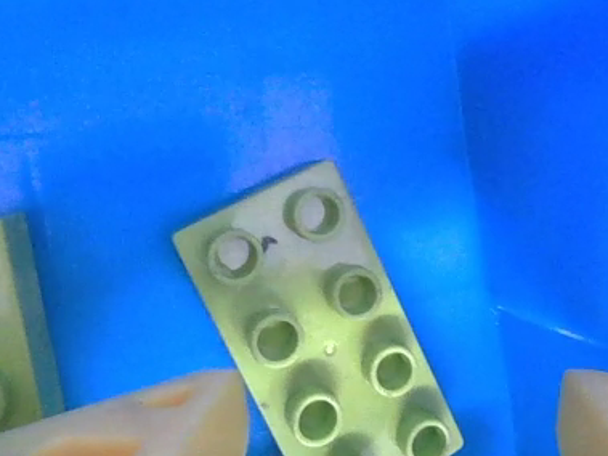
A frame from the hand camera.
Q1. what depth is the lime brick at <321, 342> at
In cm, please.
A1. around 11.2cm

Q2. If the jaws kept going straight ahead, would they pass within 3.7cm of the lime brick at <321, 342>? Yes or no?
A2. yes

